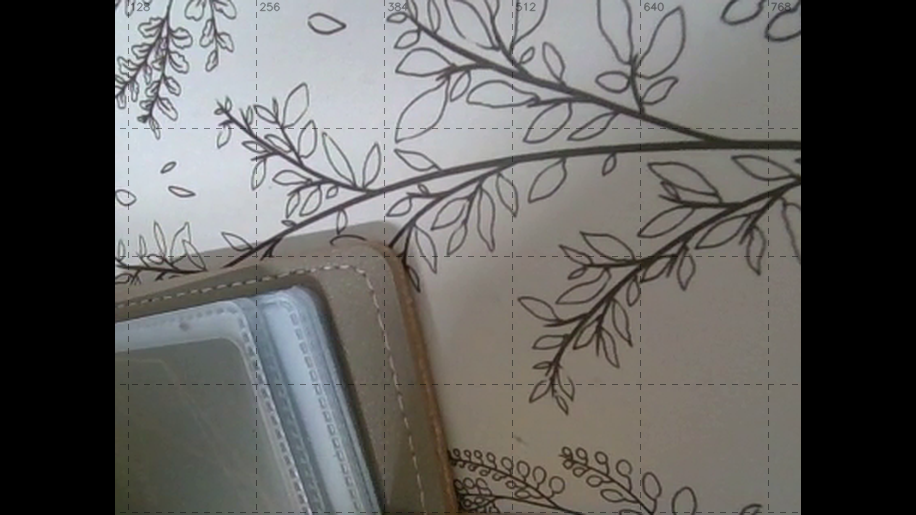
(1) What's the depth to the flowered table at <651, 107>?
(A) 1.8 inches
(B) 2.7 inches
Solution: B
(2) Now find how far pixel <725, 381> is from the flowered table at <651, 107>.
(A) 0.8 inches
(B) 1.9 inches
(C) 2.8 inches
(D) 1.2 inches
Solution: D
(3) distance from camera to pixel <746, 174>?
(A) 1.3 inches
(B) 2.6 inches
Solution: B
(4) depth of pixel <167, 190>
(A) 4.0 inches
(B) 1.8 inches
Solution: A
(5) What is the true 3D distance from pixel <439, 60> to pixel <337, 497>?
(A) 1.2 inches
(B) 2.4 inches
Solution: B
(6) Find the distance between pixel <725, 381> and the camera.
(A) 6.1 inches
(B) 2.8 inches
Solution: B
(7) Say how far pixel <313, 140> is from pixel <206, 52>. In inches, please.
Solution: 0.9 inches
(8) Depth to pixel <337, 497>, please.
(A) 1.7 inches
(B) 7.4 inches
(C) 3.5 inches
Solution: C
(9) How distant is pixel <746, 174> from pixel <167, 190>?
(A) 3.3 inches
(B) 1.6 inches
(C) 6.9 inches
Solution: A
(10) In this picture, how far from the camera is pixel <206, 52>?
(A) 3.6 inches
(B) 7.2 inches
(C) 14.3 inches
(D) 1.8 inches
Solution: A
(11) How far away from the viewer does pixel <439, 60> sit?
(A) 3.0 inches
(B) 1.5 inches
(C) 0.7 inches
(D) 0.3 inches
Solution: A
